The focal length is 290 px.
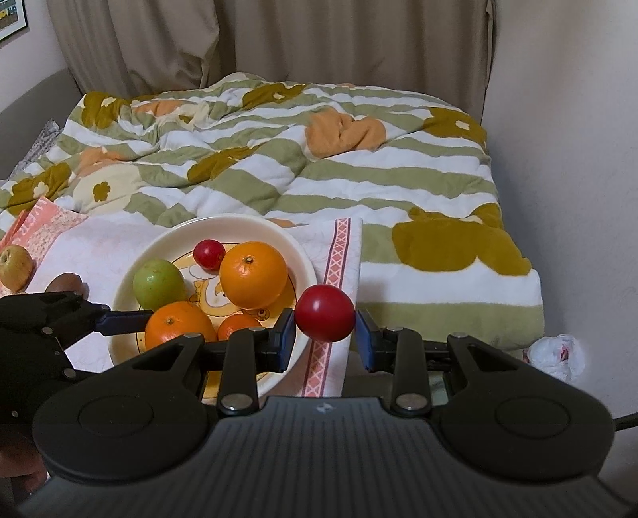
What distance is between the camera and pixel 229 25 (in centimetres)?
97.5

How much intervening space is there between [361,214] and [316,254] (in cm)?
24.1

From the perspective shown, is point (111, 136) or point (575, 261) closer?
point (575, 261)

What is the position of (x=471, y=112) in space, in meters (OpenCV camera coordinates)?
(0.619, -0.548, 1.037)

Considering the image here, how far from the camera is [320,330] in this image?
0.135 metres

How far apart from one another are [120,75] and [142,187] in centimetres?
100.9

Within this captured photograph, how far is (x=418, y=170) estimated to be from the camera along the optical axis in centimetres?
66.0

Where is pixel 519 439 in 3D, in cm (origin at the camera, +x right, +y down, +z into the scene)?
(3.7, 3.7, 3.8)

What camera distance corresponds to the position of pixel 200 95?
1036mm

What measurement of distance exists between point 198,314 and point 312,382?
0.103 metres

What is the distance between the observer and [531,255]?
2.183 feet

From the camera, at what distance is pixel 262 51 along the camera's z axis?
1095mm

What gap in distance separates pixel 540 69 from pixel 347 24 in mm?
765

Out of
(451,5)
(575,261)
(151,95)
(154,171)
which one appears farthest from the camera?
(151,95)

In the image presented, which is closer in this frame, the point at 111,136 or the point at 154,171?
the point at 154,171

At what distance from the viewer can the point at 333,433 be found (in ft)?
0.158

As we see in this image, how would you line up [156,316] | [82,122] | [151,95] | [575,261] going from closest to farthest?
1. [156,316]
2. [575,261]
3. [82,122]
4. [151,95]

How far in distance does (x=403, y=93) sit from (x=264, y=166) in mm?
701

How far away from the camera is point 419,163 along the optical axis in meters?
0.677

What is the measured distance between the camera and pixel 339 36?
1003mm

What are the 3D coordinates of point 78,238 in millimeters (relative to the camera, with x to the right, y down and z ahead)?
(-370, -10, 338)

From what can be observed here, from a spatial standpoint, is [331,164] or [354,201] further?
[331,164]

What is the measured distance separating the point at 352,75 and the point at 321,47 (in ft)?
0.609
